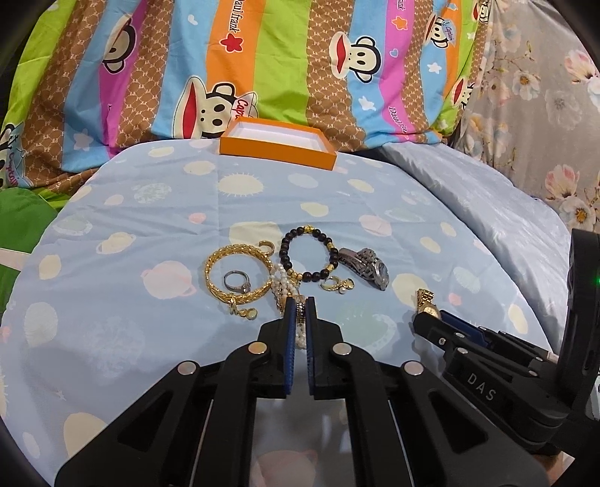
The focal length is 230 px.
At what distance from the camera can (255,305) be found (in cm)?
16.5

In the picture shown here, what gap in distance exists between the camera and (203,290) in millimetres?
164

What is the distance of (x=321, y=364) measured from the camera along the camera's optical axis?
0.072 meters

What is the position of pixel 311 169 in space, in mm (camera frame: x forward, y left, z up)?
(380, -21, 127)

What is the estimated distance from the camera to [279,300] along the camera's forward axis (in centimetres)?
16.6

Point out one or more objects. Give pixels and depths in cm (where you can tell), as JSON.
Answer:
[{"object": "pearl bracelet", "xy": [282, 282]}, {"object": "bed", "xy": [149, 210], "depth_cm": 21.9}, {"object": "gold bangle", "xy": [237, 274]}]

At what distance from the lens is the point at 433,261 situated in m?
0.248

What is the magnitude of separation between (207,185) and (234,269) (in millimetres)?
147

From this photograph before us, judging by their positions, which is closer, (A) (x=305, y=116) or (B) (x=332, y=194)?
(B) (x=332, y=194)

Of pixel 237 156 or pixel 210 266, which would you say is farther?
pixel 237 156

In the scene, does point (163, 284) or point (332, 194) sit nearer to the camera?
point (163, 284)

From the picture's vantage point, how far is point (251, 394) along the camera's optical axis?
5.8 cm

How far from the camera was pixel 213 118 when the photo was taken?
454mm

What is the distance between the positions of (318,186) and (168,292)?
25.3 cm

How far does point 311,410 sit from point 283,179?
29.2cm

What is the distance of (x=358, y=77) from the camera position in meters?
0.575

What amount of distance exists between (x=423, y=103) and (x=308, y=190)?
30.36 inches

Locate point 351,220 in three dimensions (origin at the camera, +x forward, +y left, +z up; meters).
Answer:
(0.277, -0.063, 0.028)
